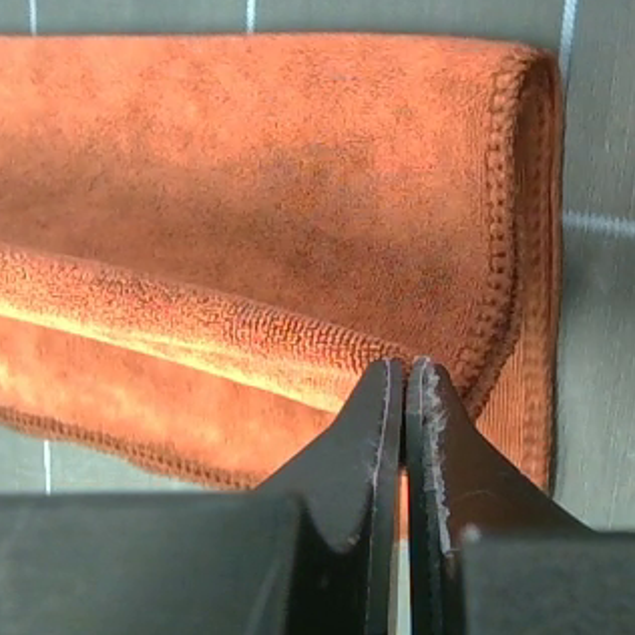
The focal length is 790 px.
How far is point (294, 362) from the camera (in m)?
0.185
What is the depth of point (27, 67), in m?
0.290
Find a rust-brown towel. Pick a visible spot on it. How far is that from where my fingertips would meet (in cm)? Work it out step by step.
Where the fingertips would meet: pixel (406, 383), depth ≈ 14.9 cm
Rust-brown towel: pixel (165, 240), depth ≈ 25.4 cm
Forward = object depth − fingertip depth = 25.4 − 14.9 = 10.5 cm
Right of the fingertips ≈ -8.0 cm
Down from the fingertips ≈ -3.4 cm
Distance = √(forward² + right² + down²) = √(10.5² + (-8.0)² + (-3.4)²) = 13.6 cm
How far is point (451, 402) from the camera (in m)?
0.120
